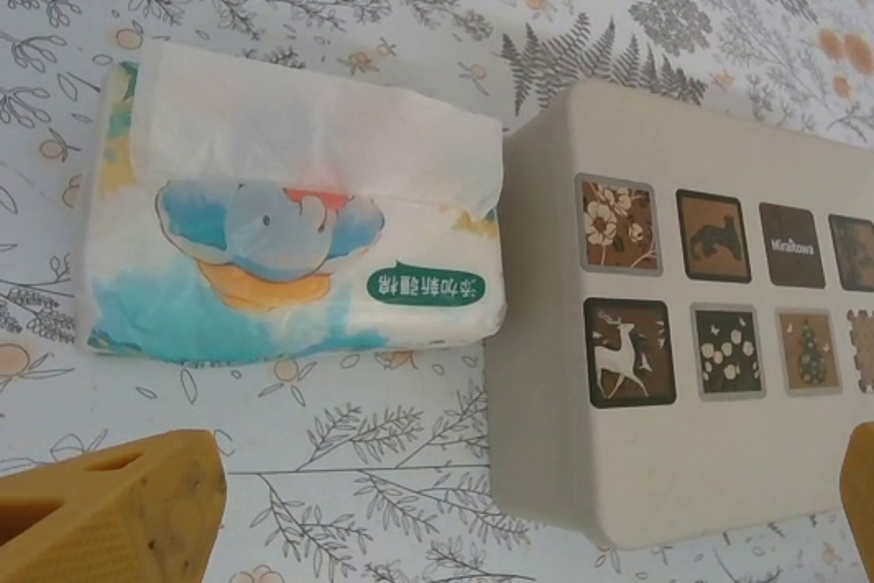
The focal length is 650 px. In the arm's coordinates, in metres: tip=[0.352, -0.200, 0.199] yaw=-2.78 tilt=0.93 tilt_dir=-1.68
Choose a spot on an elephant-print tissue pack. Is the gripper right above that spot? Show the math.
Elephant-print tissue pack: pixel (288, 224)
Spot straight below the gripper: (280, 463)
Error right in the picture ≈ -0.017 m
Error up in the picture ≈ 0.075 m
Picture right, in the arm's axes = (cos(yaw), sin(yaw)) = (cos(-2.78), sin(-2.78)) = (-0.935, -0.354)
Picture up, in the arm's axes = (-sin(yaw), cos(yaw)) = (0.354, -0.935)
Move = error right × picture right + error up × picture up = -0.017 × (-0.935, -0.354) + 0.075 × (0.354, -0.935) = (0.042, -0.064) m
Goal = tip + move = (0.352, -0.200) + (0.042, -0.064) = (0.394, -0.264) m
Distance to move = √(0.042² + (-0.064)²) = 0.077 m
Lined up (within 0.02 m)? 0.077 ≥ 0.02, so no
